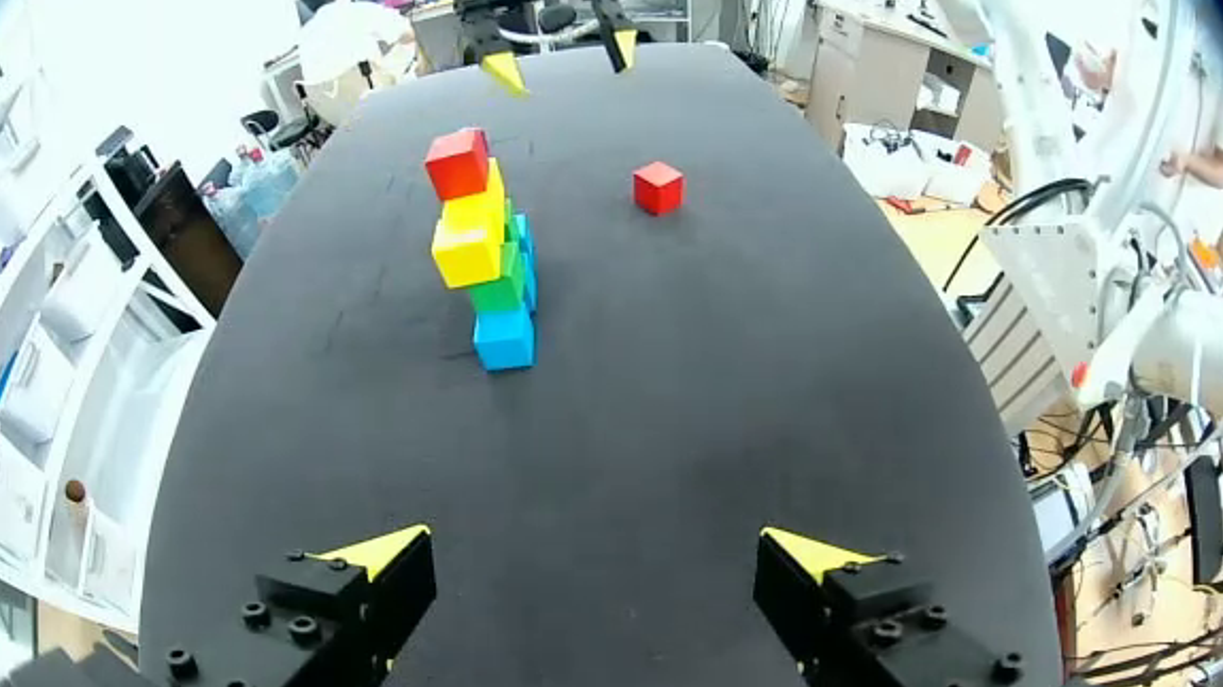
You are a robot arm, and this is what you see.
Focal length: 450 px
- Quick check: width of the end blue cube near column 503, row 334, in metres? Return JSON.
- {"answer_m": 0.035}
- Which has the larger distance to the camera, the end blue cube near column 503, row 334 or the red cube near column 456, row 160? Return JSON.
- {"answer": "end blue cube"}
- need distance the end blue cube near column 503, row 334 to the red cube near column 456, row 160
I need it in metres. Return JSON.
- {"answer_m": 0.107}
